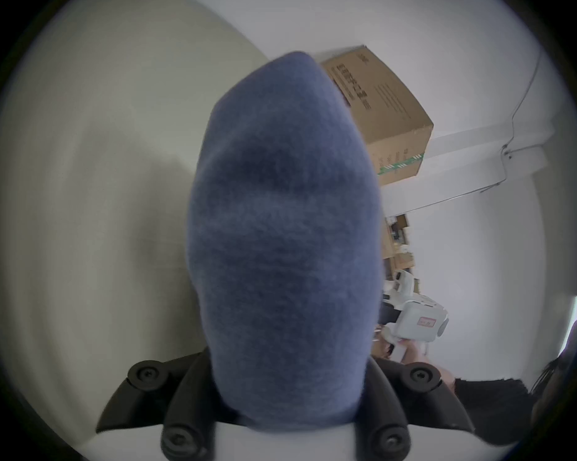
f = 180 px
How far does the camera sit from the spot at 133,272?
1: 0.7 feet
2: 0.2 feet
3: 0.1 feet
4: 0.3 feet

4: 0.3 feet

How far does the camera sit from the spot at 426,262?
1: 8.4 feet
2: 17.8 feet

1: 8.4 feet

How far does the camera sit from the spot at 405,186?
1: 18.0 feet
2: 12.5 feet
3: 8.7 feet
4: 6.1 feet

3: 8.7 feet

How far does the camera sit from the spot at 154,325?
1: 0.2 feet
2: 0.6 feet
3: 0.3 feet

3: 0.3 feet

How far does the camera sit from the spot at 404,189?
1: 14.8 feet
2: 8.7 feet

2: 8.7 feet

How far does the camera sit from the spot at 422,284?
1: 8.4 feet
2: 29.6 feet
3: 12.8 feet
4: 19.5 feet

1: 8.4 feet

Camera distance of the spot at 404,194?
1: 6.2 feet
2: 12.3 feet
3: 8.8 feet
4: 17.3 feet

3: 8.8 feet

So how far is the spot at 405,186 from the spot at 422,284?
1: 6.0 feet
2: 4.1 feet

1: 6.0 feet

